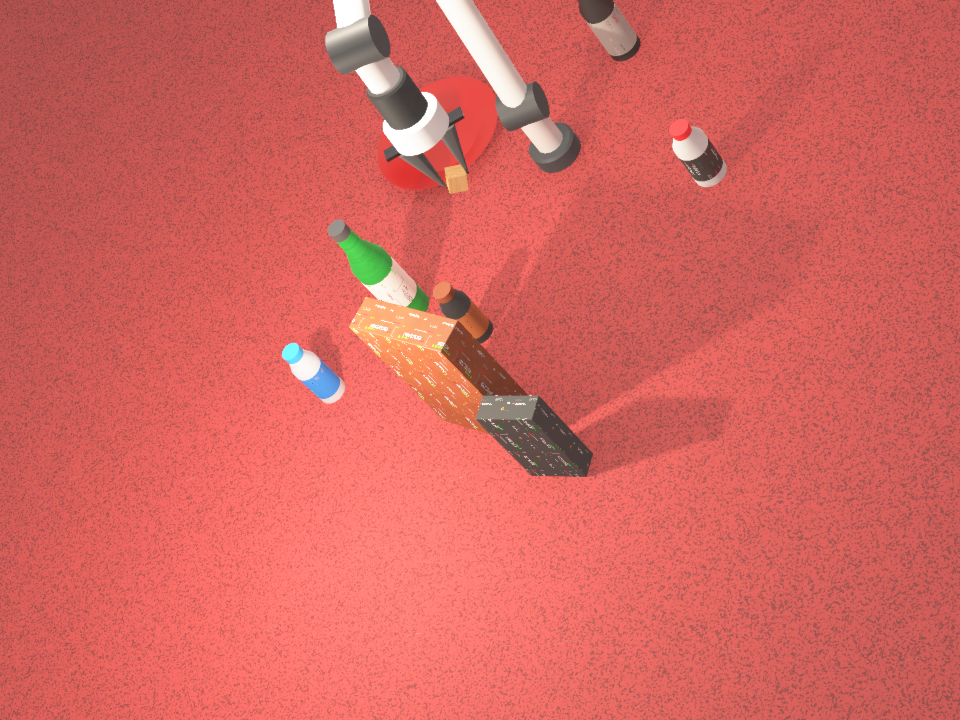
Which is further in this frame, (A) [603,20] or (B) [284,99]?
(B) [284,99]

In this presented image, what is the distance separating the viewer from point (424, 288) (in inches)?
136.04

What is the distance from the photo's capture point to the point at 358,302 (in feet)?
11.517

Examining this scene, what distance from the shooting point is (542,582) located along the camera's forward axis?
10.024 ft

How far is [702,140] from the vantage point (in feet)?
10.547

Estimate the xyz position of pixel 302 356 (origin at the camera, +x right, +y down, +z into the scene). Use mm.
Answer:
(-271, -5, 3351)

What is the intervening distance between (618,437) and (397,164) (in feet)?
2.408

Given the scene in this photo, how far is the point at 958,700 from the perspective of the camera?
2.666 m

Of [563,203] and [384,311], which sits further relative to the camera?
[563,203]

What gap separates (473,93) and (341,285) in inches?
15.22

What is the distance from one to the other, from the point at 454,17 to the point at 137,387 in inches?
34.54

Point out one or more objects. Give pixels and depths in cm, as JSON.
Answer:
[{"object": "bottle", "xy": [314, 373], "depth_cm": 336.7}]

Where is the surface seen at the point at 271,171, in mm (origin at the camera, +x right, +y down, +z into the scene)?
(-358, -324, 3775)

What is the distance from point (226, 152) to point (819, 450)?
137.1 centimetres

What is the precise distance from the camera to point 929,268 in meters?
3.010

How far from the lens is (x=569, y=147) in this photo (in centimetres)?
341.5

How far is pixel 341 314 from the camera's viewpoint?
3.515 m

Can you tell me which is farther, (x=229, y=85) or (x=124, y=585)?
(x=229, y=85)
